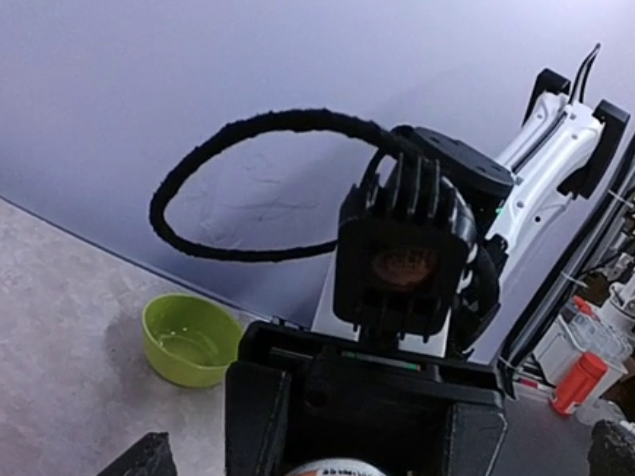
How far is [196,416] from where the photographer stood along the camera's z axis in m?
0.473

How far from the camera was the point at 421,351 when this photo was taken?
18.8 cm

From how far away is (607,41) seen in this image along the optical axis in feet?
1.978

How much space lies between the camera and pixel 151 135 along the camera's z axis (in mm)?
660

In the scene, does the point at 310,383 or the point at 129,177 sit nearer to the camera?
the point at 310,383

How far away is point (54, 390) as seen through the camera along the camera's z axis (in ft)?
1.355

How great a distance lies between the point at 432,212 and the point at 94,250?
592 mm

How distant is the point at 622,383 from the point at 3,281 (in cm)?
312.2

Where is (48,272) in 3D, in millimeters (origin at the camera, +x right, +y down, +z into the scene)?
(-312, 43, 544)

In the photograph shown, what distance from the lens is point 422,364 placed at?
181mm

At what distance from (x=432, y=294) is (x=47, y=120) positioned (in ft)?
2.225

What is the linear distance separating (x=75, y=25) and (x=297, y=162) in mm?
358

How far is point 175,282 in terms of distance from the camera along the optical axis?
0.700m

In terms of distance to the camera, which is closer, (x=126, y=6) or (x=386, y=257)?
(x=386, y=257)

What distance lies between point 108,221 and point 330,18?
41.7 centimetres

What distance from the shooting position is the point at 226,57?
62.0cm

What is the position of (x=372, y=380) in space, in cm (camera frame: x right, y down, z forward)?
(1.8, 4.8, 17.0)

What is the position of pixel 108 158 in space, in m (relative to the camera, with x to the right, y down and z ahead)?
(-0.291, -0.106, 0.672)

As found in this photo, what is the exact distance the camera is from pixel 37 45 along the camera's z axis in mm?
606

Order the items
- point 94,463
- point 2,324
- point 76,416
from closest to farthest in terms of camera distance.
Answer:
point 94,463 → point 76,416 → point 2,324

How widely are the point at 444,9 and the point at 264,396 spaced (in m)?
0.575

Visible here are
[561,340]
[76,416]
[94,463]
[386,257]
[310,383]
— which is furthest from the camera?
[561,340]

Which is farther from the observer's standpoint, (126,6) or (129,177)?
(129,177)
